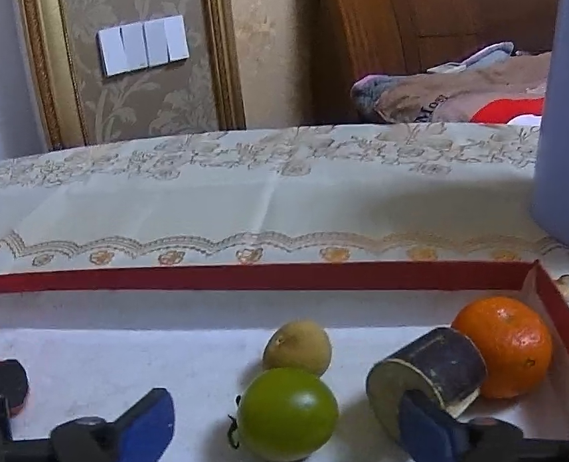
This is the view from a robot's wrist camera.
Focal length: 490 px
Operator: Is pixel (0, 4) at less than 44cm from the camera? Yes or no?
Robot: no
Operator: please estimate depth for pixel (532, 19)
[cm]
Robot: 155.6
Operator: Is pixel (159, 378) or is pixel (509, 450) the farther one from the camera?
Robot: pixel (159, 378)
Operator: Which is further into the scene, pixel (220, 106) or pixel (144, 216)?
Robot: pixel (220, 106)
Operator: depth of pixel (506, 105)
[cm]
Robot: 94.1
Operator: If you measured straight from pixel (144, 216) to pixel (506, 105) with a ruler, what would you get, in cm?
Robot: 83.9
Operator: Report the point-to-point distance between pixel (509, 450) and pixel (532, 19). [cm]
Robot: 191.1
